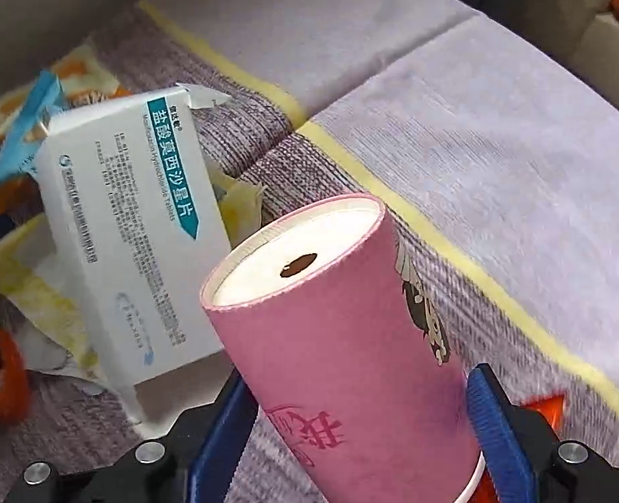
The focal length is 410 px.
From the lens, pixel 495,53 is about 27.0cm away.
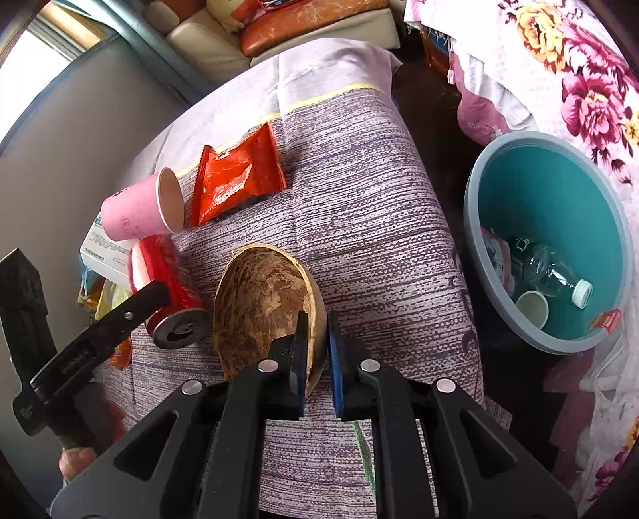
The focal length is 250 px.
From the lens, pixel 152,82 is about 69.1cm away.
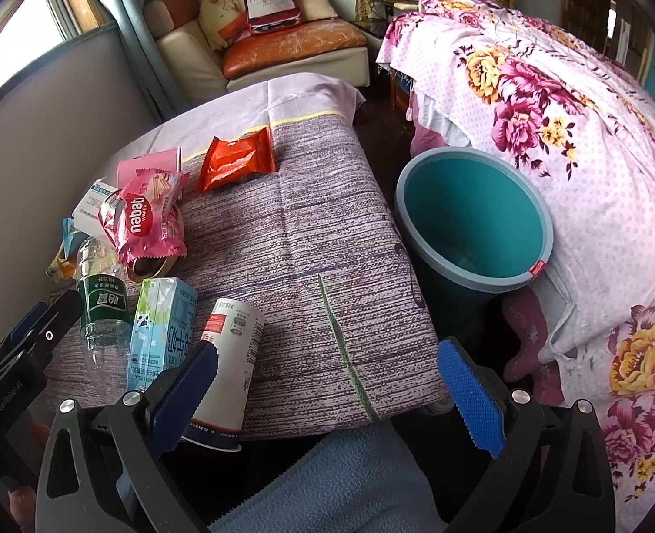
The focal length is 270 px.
From the lens, pixel 340,213 is about 26.3cm away.
